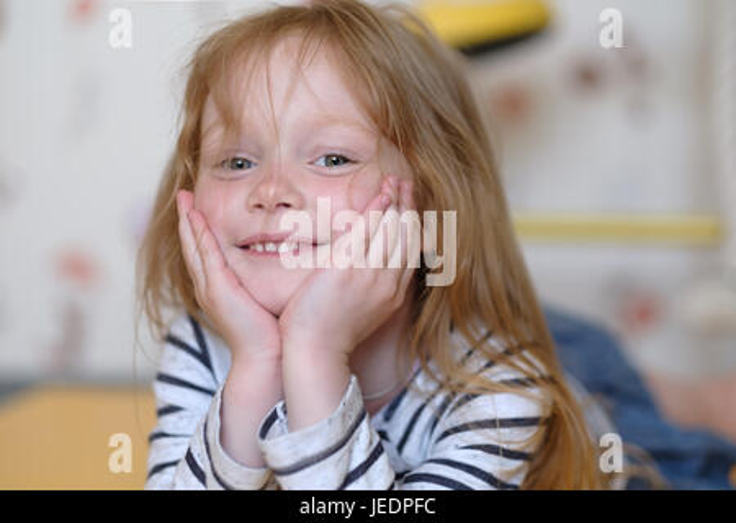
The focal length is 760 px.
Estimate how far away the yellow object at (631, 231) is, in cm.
111.5
